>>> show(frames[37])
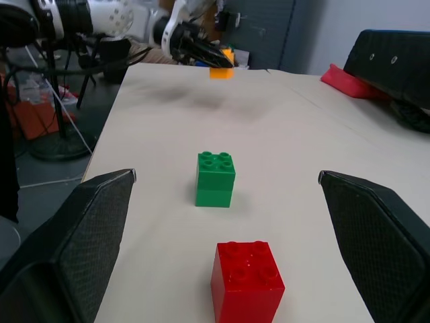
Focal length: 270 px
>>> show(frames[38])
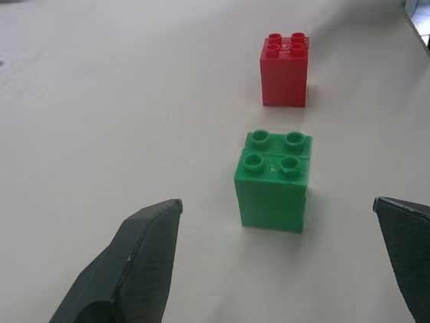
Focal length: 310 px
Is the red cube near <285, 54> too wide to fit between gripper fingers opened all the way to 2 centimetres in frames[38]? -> Yes
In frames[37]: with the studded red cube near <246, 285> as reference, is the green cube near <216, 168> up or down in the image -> Up
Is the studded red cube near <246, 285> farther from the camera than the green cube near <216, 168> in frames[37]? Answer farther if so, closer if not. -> Closer
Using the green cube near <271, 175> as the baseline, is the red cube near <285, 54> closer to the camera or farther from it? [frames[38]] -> Farther
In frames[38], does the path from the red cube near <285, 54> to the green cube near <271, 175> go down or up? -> Down
